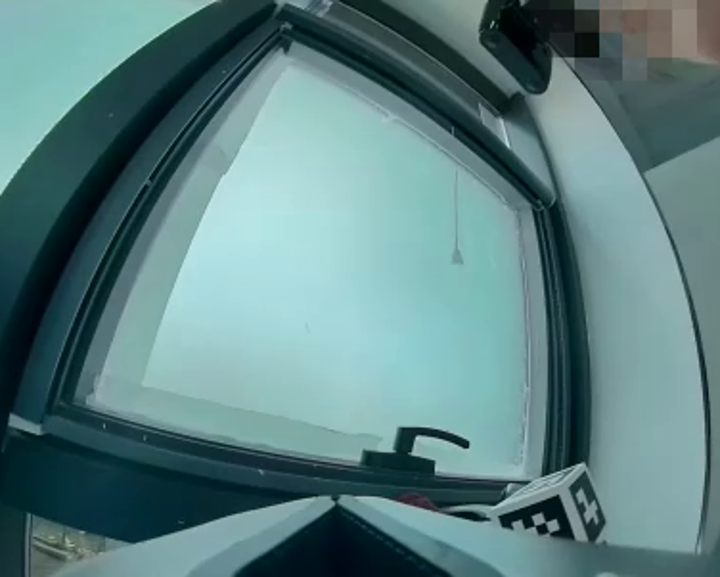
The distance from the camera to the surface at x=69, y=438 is 14 cm.
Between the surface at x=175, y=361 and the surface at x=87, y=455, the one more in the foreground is the surface at x=87, y=455.
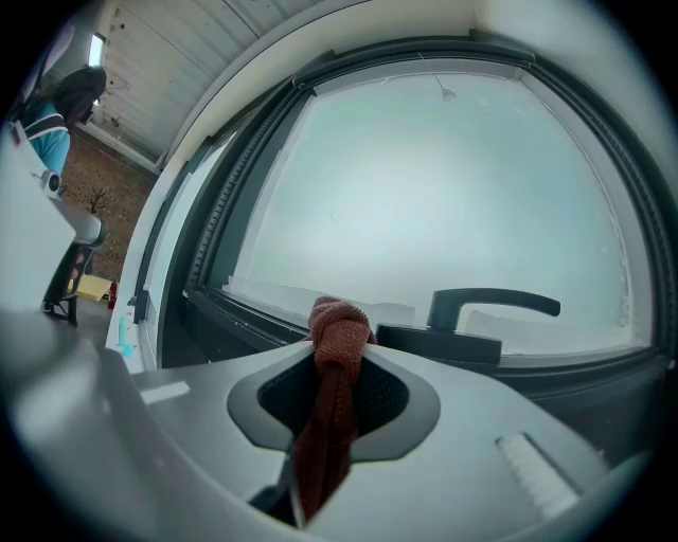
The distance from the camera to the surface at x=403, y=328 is 13 cm.
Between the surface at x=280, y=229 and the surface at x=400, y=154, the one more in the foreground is the surface at x=400, y=154.
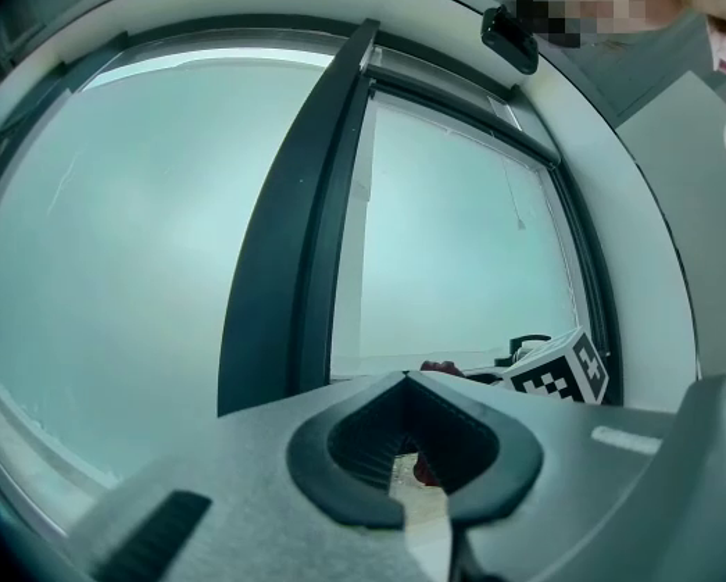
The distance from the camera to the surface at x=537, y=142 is 51 cm.
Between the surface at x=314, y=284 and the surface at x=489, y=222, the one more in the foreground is the surface at x=314, y=284.
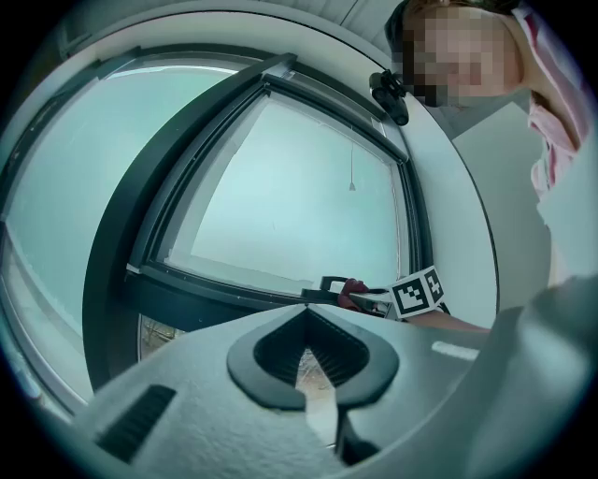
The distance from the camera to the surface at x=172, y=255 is 26 cm.
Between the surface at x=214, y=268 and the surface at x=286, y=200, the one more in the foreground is the surface at x=214, y=268.
